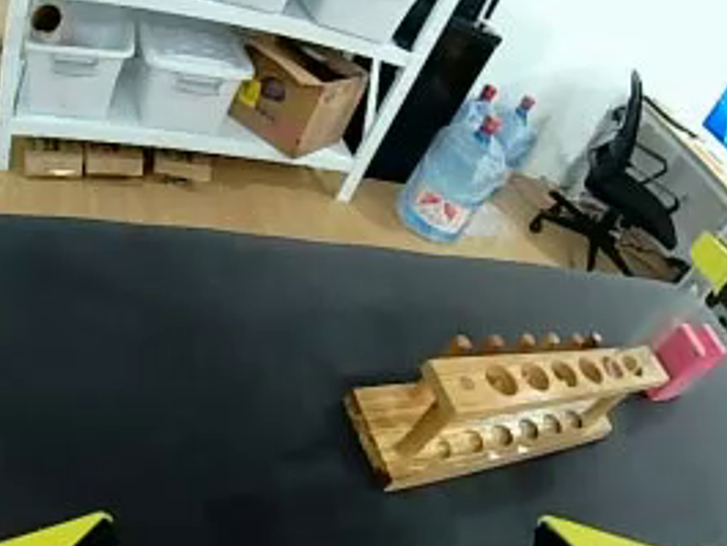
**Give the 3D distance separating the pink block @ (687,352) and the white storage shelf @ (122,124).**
~1460 mm

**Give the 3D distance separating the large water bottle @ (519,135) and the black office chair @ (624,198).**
~509 mm

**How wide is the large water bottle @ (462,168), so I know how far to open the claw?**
~251 mm

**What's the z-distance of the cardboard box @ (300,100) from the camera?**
~1592 mm

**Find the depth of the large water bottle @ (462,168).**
~1826 mm

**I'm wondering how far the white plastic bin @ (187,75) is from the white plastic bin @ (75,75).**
~305 mm

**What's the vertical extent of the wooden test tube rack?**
~85 mm

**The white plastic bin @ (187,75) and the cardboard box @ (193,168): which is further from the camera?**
The cardboard box

